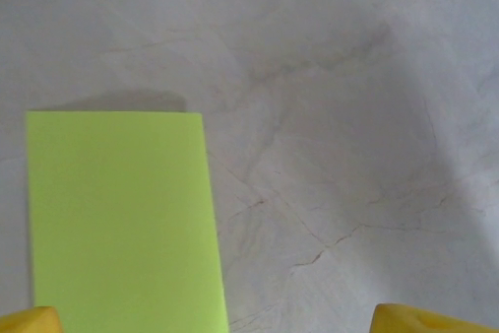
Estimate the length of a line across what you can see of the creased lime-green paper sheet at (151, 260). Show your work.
Real span ≈ 9.6 cm
Endpoints: (34, 275), (217, 253)
Span in the image = √((217 − 34)² + (275 − 253)²) = 184 px
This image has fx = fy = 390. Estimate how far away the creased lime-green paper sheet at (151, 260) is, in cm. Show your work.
Depth = focal length × real span ÷ span in the image = 390 × 9.6 ÷ 184 = 20.3 cm
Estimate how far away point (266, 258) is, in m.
0.236
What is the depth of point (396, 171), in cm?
29.9
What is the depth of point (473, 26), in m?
0.384
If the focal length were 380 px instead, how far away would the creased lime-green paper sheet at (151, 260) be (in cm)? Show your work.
Depth = focal length × real span ÷ span in the image = 380 × 9.6 ÷ 184 = 19.8 cm
